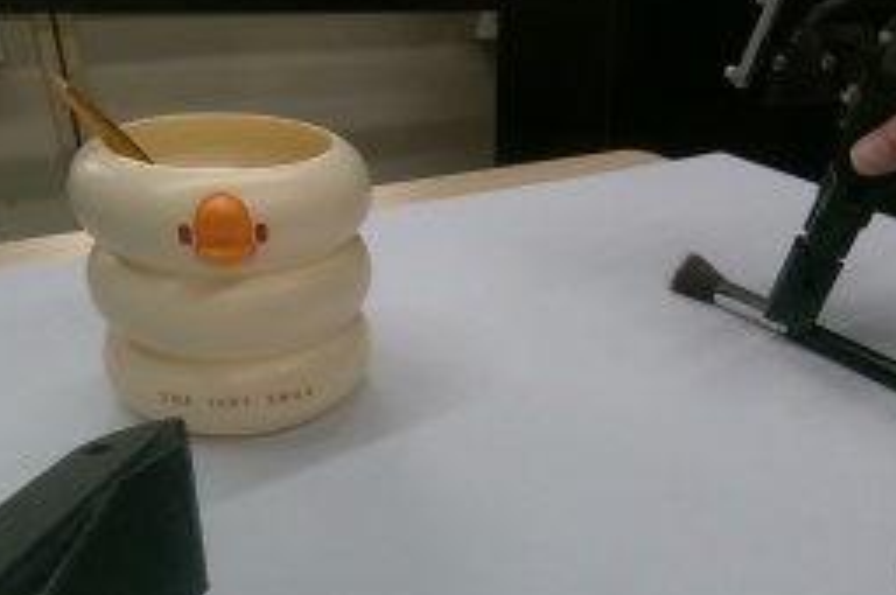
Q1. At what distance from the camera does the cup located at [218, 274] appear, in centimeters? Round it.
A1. Approximately 24 centimeters

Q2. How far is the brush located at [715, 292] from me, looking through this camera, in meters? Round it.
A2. Approximately 0.41 meters

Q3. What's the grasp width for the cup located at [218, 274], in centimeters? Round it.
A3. Approximately 10 centimeters

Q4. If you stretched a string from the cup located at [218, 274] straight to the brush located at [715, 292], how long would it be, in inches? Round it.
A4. Approximately 11 inches

